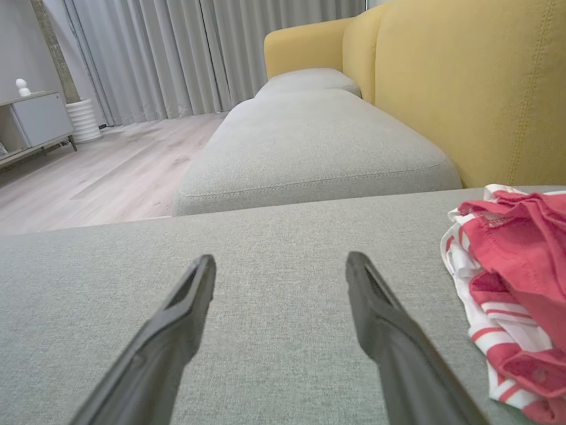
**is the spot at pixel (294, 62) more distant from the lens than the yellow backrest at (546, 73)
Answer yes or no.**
yes

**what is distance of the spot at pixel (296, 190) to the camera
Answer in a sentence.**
The spot at pixel (296, 190) lies at roughly 59.1 cm from the camera.

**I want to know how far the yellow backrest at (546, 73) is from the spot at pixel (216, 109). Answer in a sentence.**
Going straight from the yellow backrest at (546, 73) to the spot at pixel (216, 109) covers 357.5 cm.

